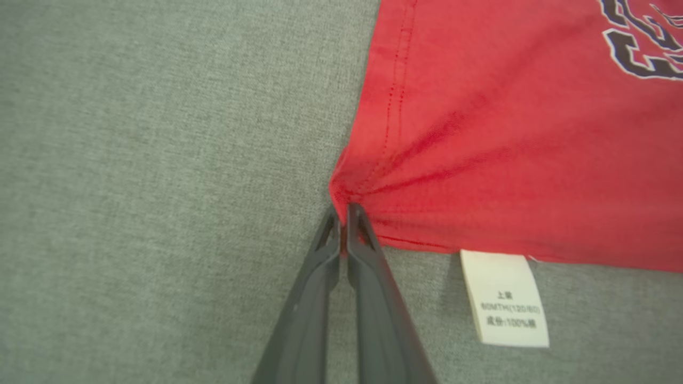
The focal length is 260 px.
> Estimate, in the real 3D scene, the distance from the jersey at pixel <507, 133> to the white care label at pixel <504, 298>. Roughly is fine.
Approx. 3 inches
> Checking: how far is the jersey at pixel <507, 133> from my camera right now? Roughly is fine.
Approx. 4 inches
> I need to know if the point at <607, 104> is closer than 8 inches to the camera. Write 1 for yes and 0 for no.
1
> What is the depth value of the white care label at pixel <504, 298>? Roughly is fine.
Approx. 4 inches
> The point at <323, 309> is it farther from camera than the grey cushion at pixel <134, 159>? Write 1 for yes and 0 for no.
0
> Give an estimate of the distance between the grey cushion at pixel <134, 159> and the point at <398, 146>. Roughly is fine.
Approx. 4 inches
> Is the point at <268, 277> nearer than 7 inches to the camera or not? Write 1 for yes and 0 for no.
1
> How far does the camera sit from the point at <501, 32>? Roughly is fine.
Approx. 5 inches
